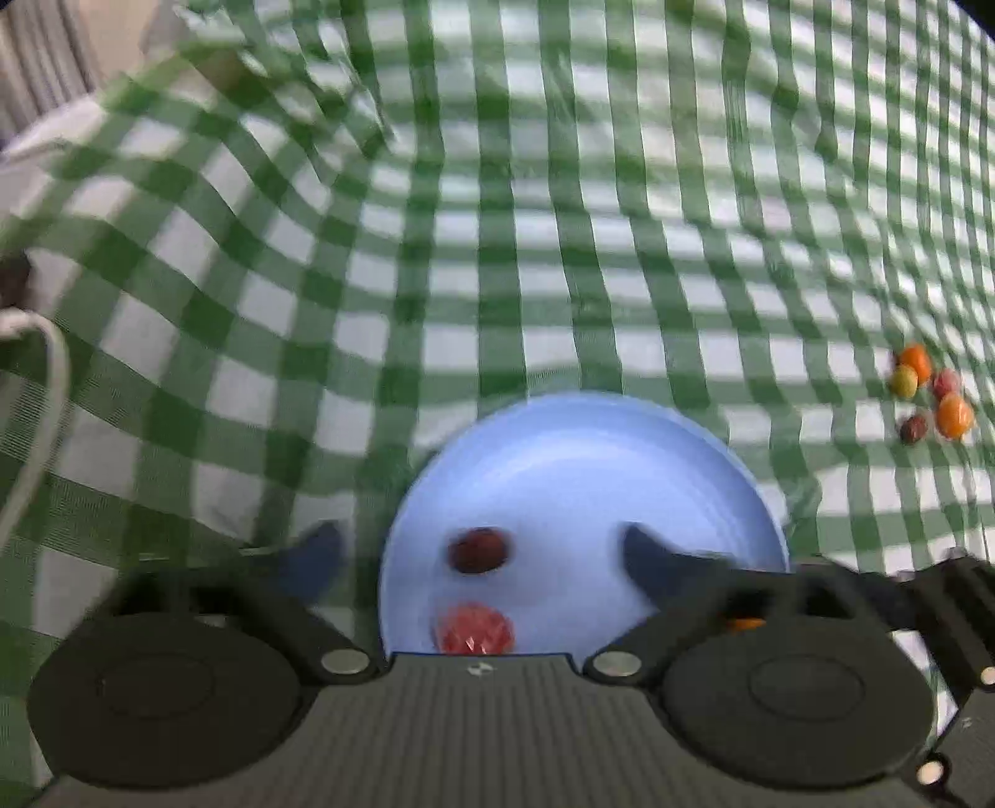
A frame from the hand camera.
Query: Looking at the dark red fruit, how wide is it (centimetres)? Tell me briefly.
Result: Looks like 3 centimetres.
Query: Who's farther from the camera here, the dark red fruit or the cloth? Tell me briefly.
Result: The cloth, I'd say.
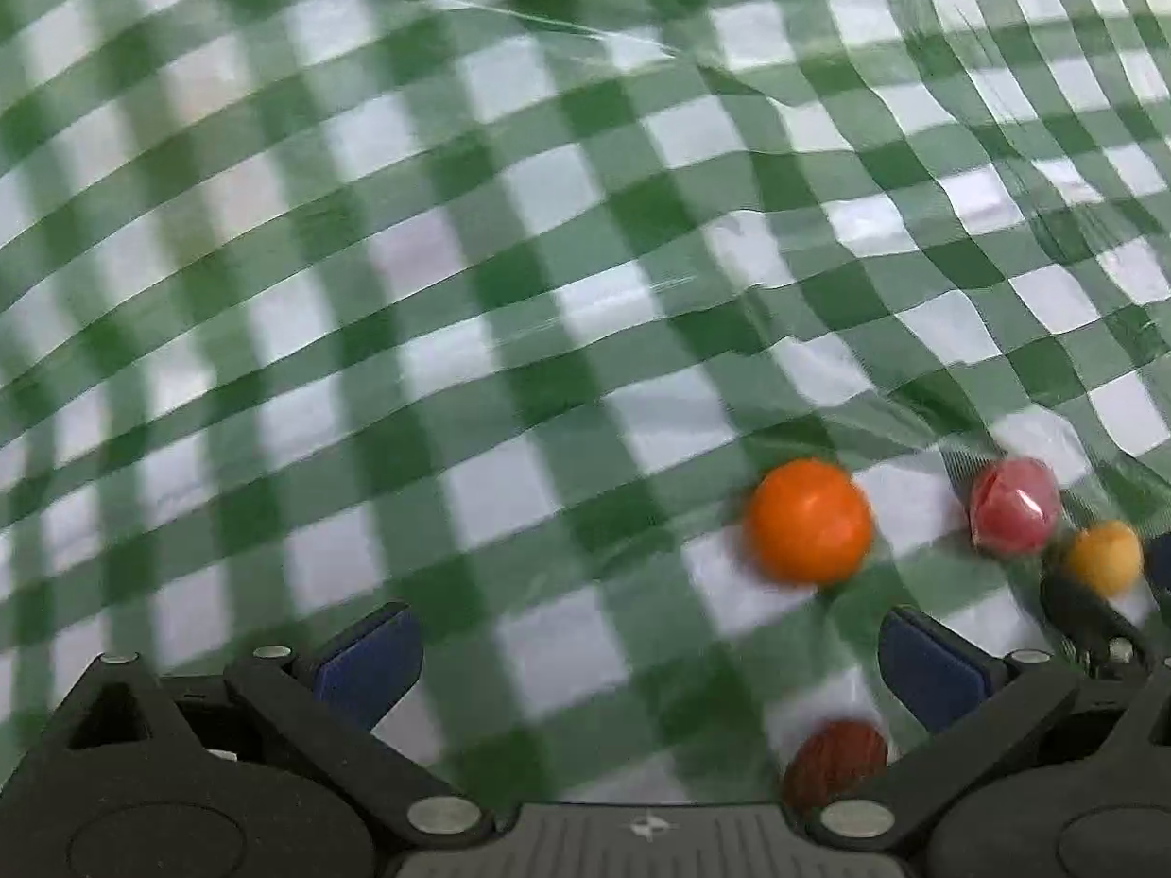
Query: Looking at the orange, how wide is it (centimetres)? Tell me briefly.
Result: Looks like 4 centimetres.
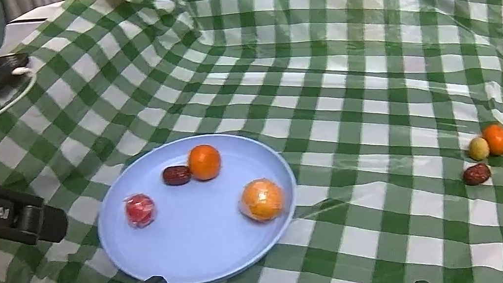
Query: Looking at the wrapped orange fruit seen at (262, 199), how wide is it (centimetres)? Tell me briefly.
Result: Looks like 4 centimetres.
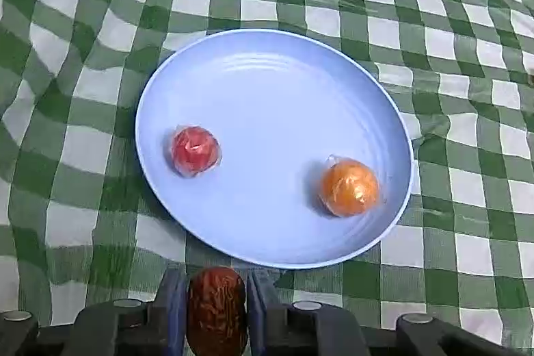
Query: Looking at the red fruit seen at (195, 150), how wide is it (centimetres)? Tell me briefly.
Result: Looks like 3 centimetres.
